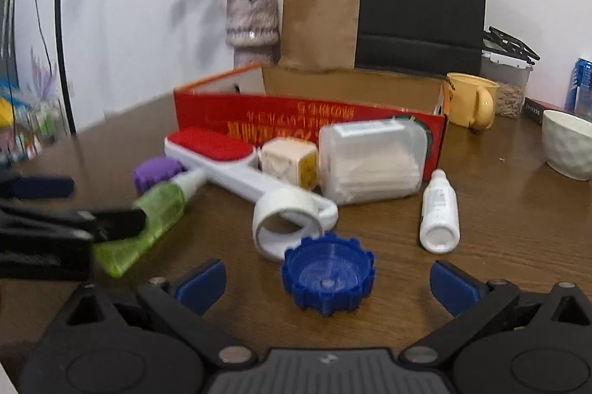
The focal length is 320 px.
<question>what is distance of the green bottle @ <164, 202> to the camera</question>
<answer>Roughly 22.0 cm.</answer>
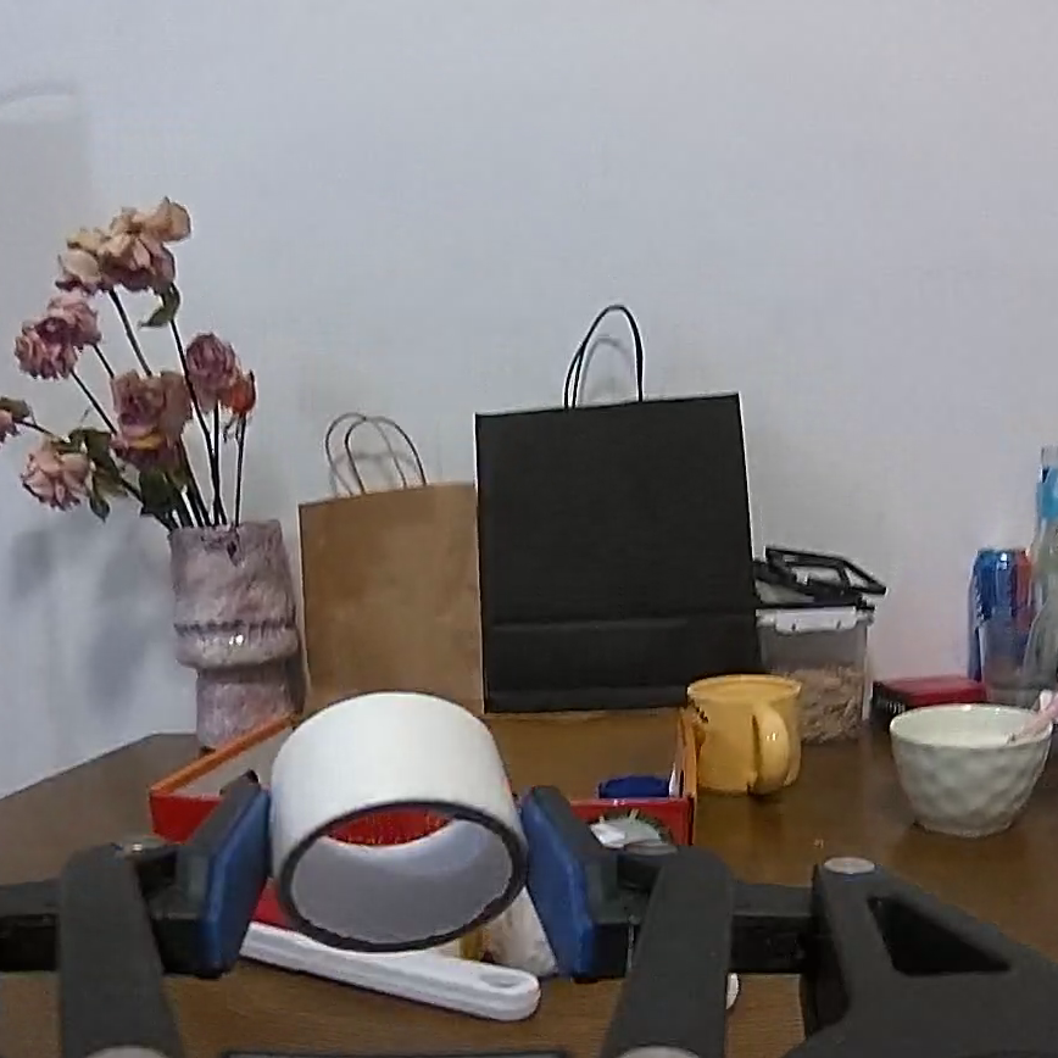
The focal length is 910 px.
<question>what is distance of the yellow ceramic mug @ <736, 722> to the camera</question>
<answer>Roughly 66.2 cm.</answer>
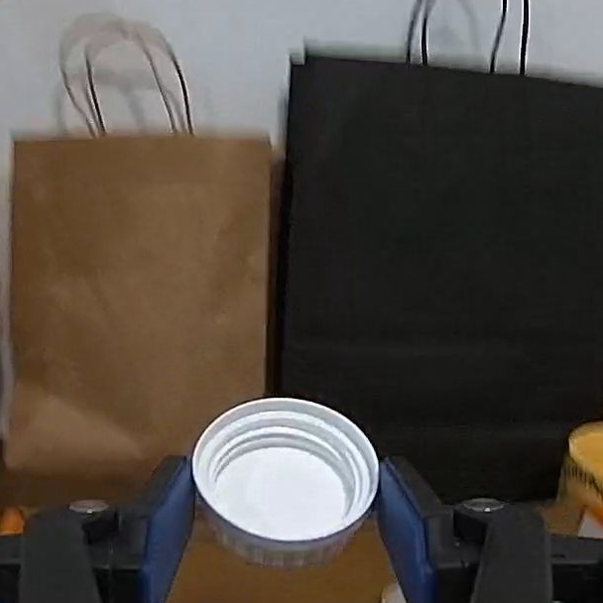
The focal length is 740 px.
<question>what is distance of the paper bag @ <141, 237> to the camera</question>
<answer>Roughly 54.2 cm.</answer>
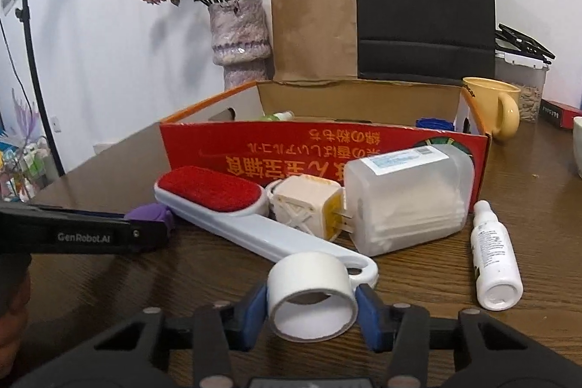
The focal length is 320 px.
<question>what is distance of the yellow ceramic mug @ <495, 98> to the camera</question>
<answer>Roughly 37.7 cm.</answer>
